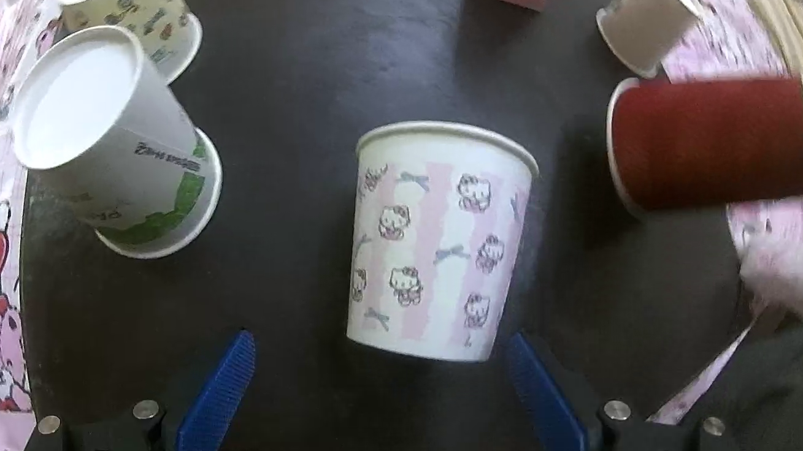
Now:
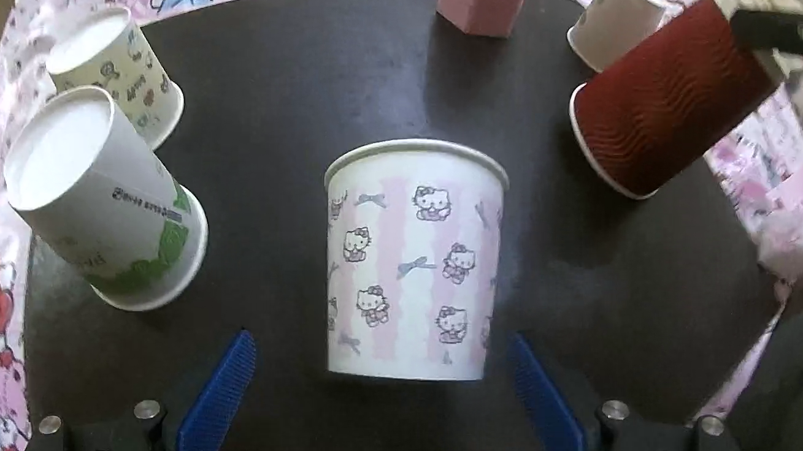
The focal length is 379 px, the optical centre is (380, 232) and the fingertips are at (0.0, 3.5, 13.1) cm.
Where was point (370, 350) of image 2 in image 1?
[399, 328]
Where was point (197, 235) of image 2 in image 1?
[212, 182]
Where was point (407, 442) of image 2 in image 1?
[406, 409]
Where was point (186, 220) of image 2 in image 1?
[203, 168]
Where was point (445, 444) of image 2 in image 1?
[440, 414]
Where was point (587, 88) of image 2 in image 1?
[626, 98]
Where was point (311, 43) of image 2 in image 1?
out of view
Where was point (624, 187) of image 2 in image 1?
[635, 201]
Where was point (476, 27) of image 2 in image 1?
out of view
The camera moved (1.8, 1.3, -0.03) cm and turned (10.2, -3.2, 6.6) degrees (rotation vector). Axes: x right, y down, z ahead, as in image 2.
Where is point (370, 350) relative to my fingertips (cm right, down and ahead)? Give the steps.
Match in image 1: (399, 328)
Lens distortion: small
Corrected for the turn = (399, 328) rotated by (-10.2, 3.2, -6.6) degrees = (438, 400)
Parallax in x = 438 - 370 = 68 px
Pixels from centre = 438 - 380 = 58 px
Depth = (focal length · move right - pixels from centre · move ahead) / parallax = (379 · 1.8 - 58 · (-0.03)) / 68 = (682.2 - (-1.74)) / 68 = 683.94 / 68 = 10.1 cm
Right of the camera ≈ -0.3 cm
Down from the camera ≈ 3.3 cm
From the fingertips = (right, down, depth) - fingertips = (-0.3, 3.3, 10.1) - (0.0, 3.5, 13.1) = (-0.3, -0.2, -3.0) cm
Between the fingers? maybe
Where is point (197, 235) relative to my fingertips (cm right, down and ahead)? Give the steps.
Match in image 1: (212, 182)
Lens distortion: too large to triangulate
Estimated depth ≈ 15.8 cm
Right of the camera ≈ -8.3 cm
Down from the camera ≈ 0.2 cm
From the fingertips = (right, down, depth) - fingertips = (-8.3, 0.2, 15.8) - (0.0, 3.5, 13.1) = (-8.3, -3.3, 2.7) cm
Between the fingers? no
